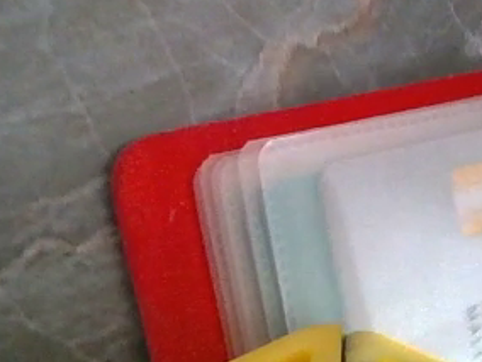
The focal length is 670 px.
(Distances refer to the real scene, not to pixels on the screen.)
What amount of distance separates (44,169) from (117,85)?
0.015 metres

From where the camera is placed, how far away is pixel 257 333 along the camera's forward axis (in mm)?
95

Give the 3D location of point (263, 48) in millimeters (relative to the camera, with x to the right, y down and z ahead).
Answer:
(4, -21, 105)

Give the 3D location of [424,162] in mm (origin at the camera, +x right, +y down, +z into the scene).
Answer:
(29, -3, 103)

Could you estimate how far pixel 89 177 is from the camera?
0.093m

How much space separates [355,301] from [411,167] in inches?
0.87

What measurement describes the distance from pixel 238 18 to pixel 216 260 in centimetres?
3.7

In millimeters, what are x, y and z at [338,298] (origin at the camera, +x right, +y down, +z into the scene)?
(14, 17, 97)

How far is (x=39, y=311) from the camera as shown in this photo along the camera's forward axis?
0.090 meters

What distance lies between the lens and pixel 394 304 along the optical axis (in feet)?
0.327

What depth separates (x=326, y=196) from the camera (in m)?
0.096

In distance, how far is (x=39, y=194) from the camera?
90mm

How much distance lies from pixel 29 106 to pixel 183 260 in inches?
1.12

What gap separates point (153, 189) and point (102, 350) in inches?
0.87

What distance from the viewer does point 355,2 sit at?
114mm

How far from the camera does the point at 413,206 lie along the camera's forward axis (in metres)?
0.101

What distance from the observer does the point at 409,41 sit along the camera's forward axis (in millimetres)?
119

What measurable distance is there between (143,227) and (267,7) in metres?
0.040
